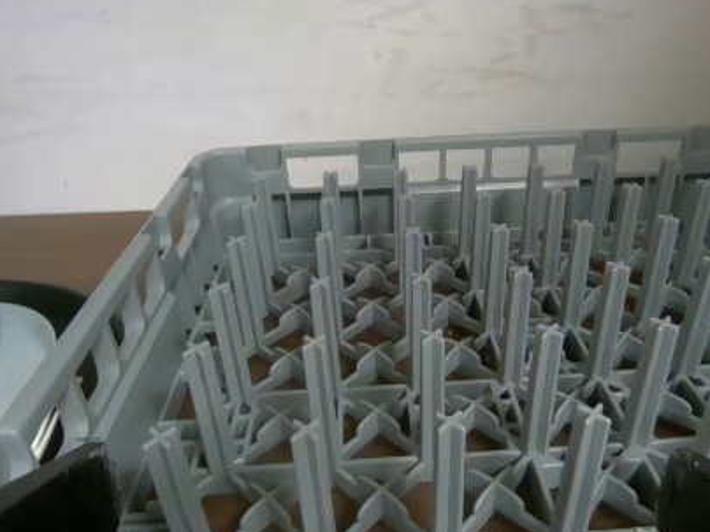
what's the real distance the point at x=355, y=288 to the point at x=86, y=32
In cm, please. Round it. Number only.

37

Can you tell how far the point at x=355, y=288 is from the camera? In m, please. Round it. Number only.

0.43

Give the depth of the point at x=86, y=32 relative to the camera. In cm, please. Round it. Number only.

56

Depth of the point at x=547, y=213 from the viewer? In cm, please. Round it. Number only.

47

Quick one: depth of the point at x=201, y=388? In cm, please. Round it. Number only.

26

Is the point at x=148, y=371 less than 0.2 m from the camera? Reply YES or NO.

NO

